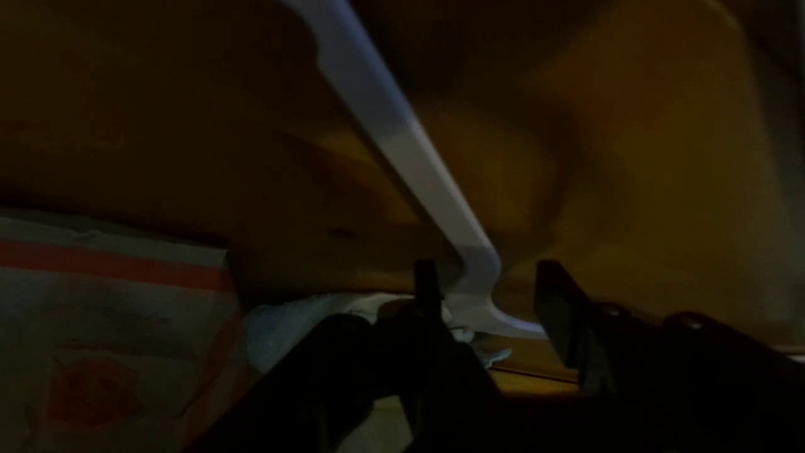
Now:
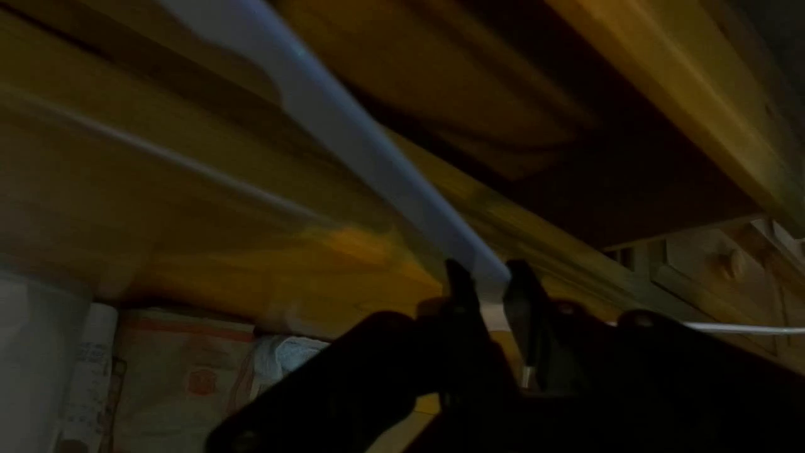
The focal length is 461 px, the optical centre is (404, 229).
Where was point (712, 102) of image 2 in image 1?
out of view
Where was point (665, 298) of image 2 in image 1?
out of view
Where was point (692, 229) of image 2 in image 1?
out of view
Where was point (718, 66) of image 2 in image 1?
out of view
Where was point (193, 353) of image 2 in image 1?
[67, 319]
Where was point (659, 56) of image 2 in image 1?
out of view
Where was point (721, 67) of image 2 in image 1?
out of view
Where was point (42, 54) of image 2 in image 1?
out of view
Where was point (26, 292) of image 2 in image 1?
out of view
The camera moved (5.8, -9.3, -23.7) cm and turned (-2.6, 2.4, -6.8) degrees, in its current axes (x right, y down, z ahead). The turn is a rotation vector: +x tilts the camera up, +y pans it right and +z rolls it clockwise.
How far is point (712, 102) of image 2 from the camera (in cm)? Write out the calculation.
Same point in image 1: out of view, so can't triangulate
Depth ≈ 26.6 cm
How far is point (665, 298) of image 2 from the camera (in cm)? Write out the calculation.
Same point in image 1: out of view, so can't triangulate
Depth ≈ 47.4 cm
